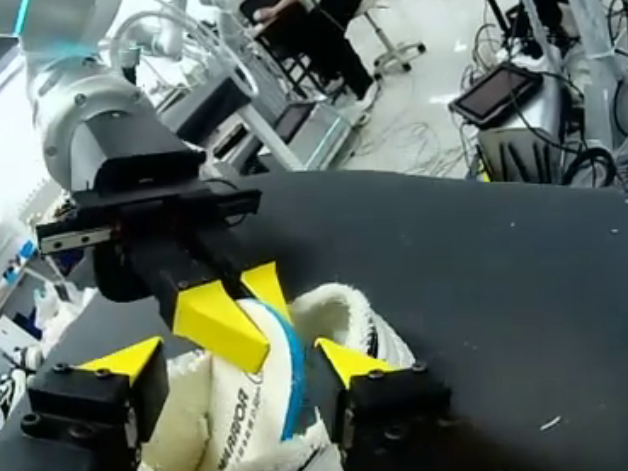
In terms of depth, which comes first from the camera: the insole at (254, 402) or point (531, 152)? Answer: The insole at (254, 402).
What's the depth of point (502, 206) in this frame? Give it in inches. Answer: Roughly 7.3 in.
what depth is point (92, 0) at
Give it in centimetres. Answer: Roughly 19.1 cm.
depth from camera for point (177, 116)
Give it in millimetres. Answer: Roughly 1344 mm.
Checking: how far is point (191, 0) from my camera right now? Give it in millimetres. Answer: Roughly 1370 mm.
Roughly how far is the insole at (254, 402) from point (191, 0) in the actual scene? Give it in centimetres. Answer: Roughly 179.0 cm.
